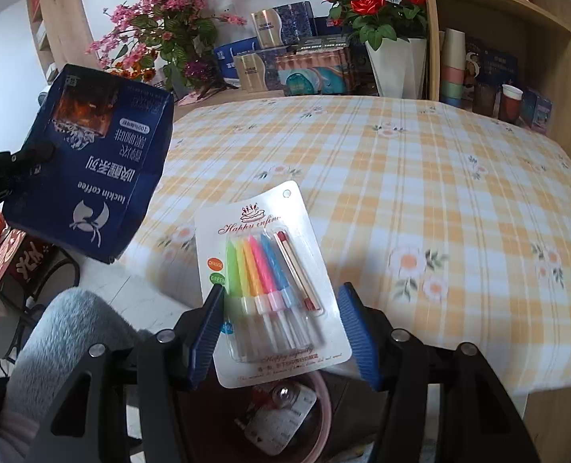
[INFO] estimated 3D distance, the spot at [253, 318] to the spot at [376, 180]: 0.25 meters
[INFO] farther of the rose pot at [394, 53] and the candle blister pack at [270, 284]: the rose pot
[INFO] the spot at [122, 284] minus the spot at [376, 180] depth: 0.61 meters
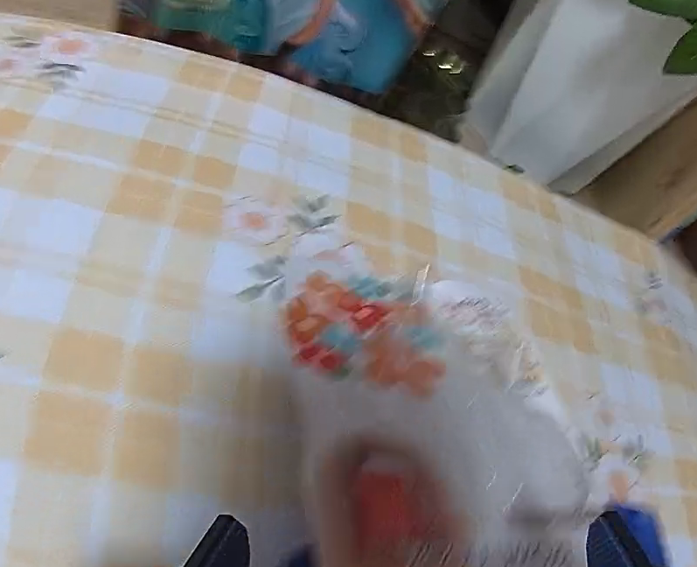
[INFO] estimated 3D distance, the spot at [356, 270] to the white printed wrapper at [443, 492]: 0.12 meters
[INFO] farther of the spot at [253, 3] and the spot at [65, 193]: the spot at [253, 3]
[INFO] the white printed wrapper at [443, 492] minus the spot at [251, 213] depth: -0.09 meters
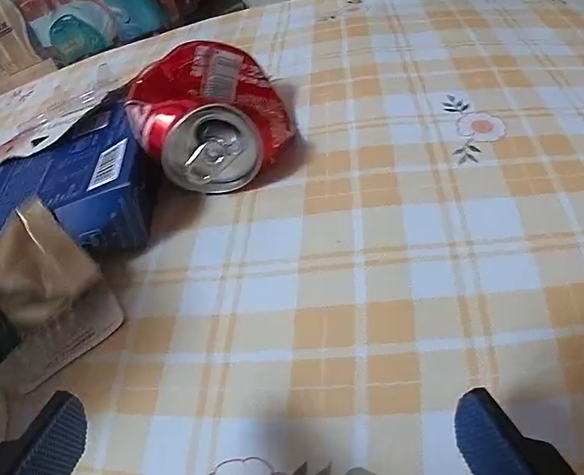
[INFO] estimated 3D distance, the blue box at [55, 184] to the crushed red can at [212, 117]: 0.10 meters
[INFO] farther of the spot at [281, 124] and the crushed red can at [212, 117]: the spot at [281, 124]
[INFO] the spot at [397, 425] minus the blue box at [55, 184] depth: -0.09 meters
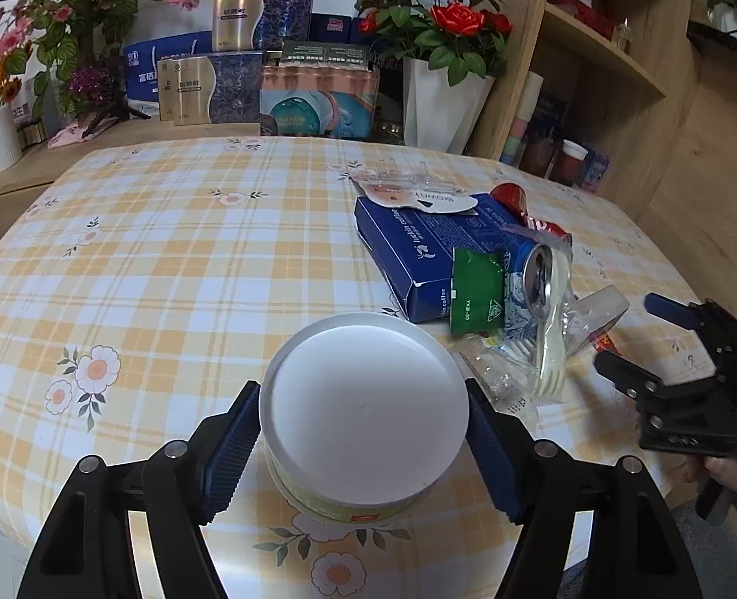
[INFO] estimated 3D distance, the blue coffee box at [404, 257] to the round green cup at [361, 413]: 0.14 meters
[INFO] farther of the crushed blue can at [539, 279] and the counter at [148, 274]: the counter
